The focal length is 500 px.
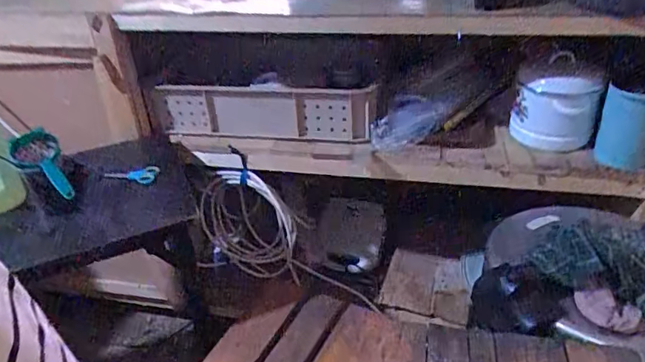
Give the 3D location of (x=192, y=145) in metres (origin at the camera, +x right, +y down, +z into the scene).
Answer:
(-0.305, -0.083, 1.185)

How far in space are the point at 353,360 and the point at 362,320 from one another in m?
0.100

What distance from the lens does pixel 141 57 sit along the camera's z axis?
1.061 meters

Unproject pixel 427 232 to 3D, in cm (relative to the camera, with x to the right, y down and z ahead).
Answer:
(29.3, 14.4, 141.1)

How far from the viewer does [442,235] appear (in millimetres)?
1409

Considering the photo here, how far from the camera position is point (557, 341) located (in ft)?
2.206

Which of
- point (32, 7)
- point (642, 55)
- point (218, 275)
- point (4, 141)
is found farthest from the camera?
point (218, 275)

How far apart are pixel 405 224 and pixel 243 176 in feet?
1.611

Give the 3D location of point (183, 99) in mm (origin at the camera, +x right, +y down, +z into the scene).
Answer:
(-305, -180, 1110)

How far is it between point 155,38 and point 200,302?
0.814m

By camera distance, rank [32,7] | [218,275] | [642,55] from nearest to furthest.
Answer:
[642,55] < [32,7] < [218,275]

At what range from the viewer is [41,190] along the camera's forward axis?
0.888 metres

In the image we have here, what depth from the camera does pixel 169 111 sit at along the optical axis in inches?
45.10

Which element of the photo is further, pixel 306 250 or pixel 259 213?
pixel 306 250

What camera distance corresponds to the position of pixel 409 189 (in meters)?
1.269

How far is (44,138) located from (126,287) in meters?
0.697

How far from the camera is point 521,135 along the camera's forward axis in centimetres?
113.3

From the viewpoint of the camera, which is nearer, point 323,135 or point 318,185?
point 323,135

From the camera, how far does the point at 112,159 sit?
1055 mm

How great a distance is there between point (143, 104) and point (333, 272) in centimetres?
74.4

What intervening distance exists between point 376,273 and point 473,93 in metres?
0.626

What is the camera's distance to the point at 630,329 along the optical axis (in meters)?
0.693

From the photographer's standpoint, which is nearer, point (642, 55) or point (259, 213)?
point (642, 55)
